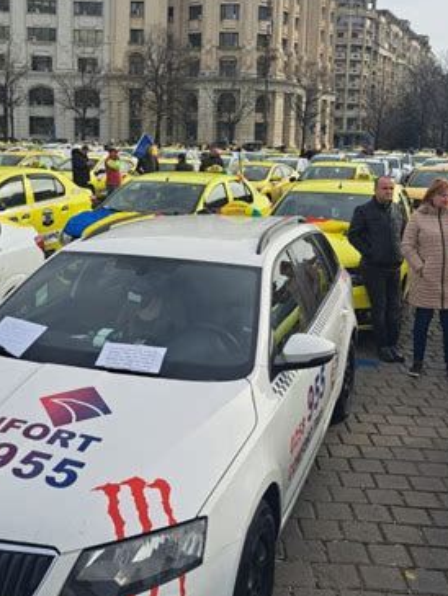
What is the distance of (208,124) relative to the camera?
3081 inches

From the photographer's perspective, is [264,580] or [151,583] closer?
[151,583]

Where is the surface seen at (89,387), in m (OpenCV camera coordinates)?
(-0.58, 0.38, 3.06)

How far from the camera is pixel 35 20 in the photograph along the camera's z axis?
2945 inches

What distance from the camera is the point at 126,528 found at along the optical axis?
93.8 inches

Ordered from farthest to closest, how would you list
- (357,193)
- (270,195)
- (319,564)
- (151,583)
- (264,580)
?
(270,195), (357,193), (319,564), (264,580), (151,583)

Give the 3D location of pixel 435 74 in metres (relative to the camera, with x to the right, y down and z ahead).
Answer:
(23.89, -25.33, 78.88)

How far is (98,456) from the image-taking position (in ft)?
8.58

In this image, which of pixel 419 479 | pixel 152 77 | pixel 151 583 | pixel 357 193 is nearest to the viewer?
pixel 151 583

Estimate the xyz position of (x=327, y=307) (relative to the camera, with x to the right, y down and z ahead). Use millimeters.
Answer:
(675, 55, 4693)

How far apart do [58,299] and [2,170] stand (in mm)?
7577

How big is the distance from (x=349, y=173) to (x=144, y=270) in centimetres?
1228

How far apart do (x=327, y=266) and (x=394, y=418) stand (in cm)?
139

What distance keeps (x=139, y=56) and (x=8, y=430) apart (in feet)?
258

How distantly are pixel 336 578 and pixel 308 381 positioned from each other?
943 mm

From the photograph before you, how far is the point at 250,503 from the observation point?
2.75 metres

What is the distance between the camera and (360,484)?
4.57 metres

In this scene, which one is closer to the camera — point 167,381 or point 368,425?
point 167,381

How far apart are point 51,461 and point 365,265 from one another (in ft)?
16.6

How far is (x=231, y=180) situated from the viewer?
1127cm

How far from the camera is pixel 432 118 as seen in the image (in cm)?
7846

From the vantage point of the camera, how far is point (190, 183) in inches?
412
